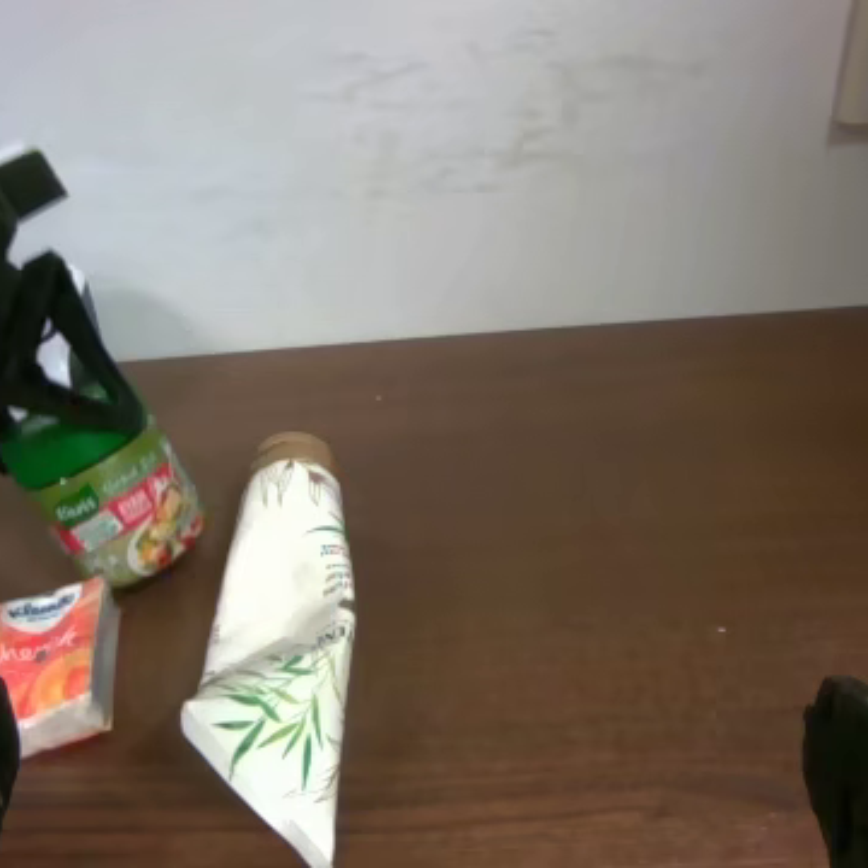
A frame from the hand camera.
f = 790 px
<question>Down or up in the picture: which way must the orange box at x=47, y=635 go to end up at the green-lidded jar?</question>
<answer>up</answer>
<question>What direction should the gripper shift laterally to get closer to the green-lidded jar?</question>
<answer>left</answer>
<question>Image-frame direction for moving the orange box at x=47, y=635 into line with the gripper: left or right?</question>
<answer>right</answer>
